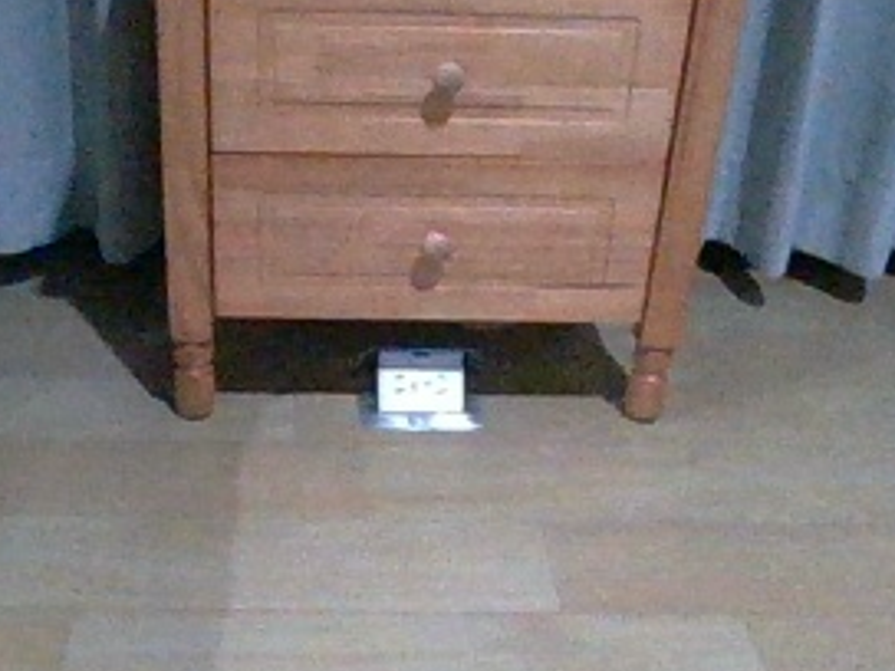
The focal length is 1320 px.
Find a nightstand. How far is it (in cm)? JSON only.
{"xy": [452, 31], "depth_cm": 103.1}
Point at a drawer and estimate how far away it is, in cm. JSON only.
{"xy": [511, 64], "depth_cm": 104.7}
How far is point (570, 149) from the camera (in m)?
1.085
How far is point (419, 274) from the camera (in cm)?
114.5
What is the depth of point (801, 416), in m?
1.258
